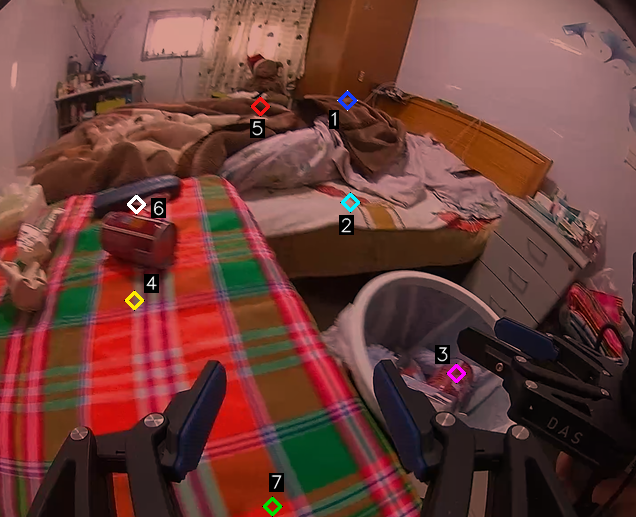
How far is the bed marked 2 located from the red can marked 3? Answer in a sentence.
They're about 22.5in apart.
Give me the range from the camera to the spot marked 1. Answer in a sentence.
It's about 44.7in away.
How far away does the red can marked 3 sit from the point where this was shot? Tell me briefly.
About 10.9in from the camera.
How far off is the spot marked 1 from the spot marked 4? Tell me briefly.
Close to 48.8in.
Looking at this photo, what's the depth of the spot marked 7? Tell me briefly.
Estimated at 4.7in.
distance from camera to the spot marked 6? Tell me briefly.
Approximately 13.1in.
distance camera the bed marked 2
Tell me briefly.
Roughly 30.1in.
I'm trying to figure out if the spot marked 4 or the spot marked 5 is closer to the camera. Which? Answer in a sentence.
I'd say the spot marked 4.
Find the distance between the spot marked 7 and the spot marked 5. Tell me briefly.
~62.0in
